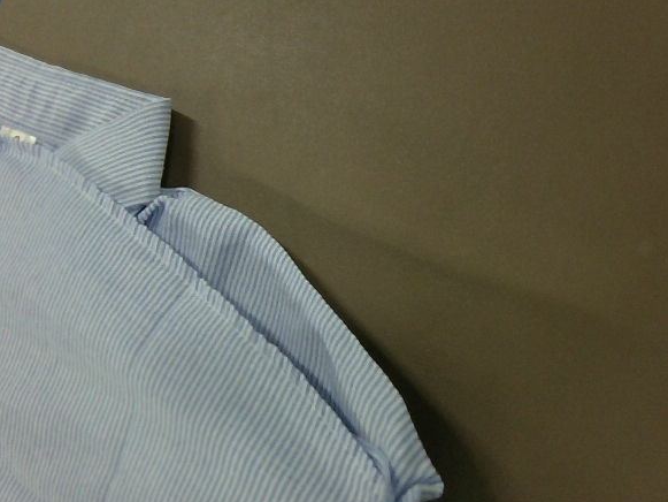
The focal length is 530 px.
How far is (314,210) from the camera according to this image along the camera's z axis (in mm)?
220

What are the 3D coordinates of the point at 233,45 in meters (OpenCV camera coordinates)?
(-0.045, -0.092, 0.239)

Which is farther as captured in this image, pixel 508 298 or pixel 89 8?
pixel 89 8

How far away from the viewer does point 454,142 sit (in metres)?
0.20

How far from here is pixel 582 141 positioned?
0.624ft

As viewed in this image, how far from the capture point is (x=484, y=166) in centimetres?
20.0

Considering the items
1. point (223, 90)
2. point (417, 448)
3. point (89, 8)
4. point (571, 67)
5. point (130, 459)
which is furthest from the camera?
point (89, 8)

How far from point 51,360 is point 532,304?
20.6cm

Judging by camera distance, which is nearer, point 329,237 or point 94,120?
point 329,237

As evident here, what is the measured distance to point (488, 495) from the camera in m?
0.19

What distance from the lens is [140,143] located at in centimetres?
23.7

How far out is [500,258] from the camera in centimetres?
19.6

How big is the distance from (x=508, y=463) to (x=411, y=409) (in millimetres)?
39

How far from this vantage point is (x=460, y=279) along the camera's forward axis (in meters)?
0.20

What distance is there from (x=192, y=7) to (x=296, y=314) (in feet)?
0.50

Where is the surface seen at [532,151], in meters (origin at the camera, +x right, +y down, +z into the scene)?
(0.074, -0.037, 0.195)

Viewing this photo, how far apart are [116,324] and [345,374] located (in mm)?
101

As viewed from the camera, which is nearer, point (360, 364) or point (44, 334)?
point (360, 364)

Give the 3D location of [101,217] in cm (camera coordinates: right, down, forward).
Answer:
(-10.2, -1.5, 23.7)

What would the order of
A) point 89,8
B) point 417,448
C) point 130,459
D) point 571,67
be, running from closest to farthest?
point 417,448 → point 571,67 → point 130,459 → point 89,8

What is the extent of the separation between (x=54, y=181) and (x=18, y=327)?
0.226 feet

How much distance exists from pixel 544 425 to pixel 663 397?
40 millimetres

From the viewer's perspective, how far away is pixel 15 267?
9.75 inches
